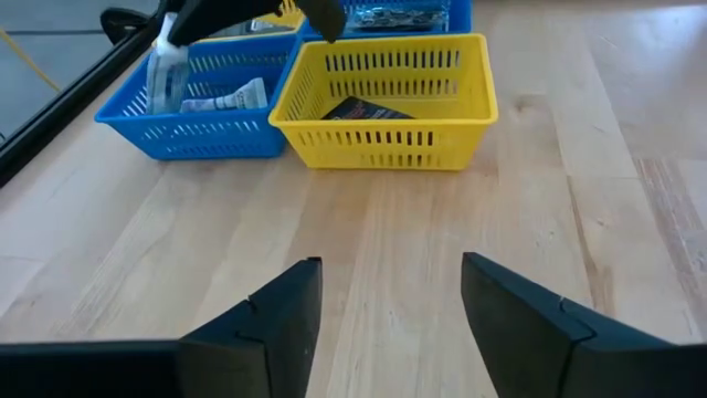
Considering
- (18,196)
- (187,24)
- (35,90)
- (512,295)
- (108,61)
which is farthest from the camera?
(35,90)

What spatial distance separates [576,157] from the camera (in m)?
0.266

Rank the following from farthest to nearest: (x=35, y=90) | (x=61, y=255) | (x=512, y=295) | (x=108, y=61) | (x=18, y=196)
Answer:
(x=35, y=90) → (x=108, y=61) → (x=18, y=196) → (x=61, y=255) → (x=512, y=295)

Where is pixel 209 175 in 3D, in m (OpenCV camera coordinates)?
(-0.127, -0.024, 0.308)

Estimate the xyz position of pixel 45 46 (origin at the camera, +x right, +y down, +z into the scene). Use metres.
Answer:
(-2.345, -1.182, 2.680)

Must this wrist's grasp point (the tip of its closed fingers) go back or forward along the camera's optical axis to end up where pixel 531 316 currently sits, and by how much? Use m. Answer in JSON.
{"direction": "back", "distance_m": 0.040}

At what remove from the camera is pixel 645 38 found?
13.72 inches

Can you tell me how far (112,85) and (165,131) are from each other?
9.03 inches

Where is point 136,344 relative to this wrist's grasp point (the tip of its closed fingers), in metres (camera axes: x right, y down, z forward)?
(-0.033, -0.004, -0.072)

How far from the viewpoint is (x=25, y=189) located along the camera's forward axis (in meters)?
0.329

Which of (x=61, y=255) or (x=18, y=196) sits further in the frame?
(x=18, y=196)

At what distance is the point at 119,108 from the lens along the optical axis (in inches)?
11.80

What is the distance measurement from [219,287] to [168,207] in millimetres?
97

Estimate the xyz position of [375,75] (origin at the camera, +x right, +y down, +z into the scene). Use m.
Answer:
(0.017, -0.115, 0.322)

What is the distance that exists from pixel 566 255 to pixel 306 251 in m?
0.165

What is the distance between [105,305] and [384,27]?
1.078 ft

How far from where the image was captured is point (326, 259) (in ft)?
0.787

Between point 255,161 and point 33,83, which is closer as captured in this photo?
point 255,161

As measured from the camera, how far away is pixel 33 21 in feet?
9.946

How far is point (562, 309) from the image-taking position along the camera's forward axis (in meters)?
0.070

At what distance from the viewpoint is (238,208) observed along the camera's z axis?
0.917 feet

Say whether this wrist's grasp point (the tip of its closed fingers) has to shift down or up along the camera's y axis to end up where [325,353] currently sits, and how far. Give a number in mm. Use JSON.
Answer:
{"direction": "down", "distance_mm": 65}

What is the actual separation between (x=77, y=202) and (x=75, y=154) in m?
0.076

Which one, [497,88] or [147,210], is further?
[497,88]

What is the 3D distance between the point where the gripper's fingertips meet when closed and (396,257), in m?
0.127

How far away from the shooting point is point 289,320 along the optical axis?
0.072 m

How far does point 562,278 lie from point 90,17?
12.840 feet
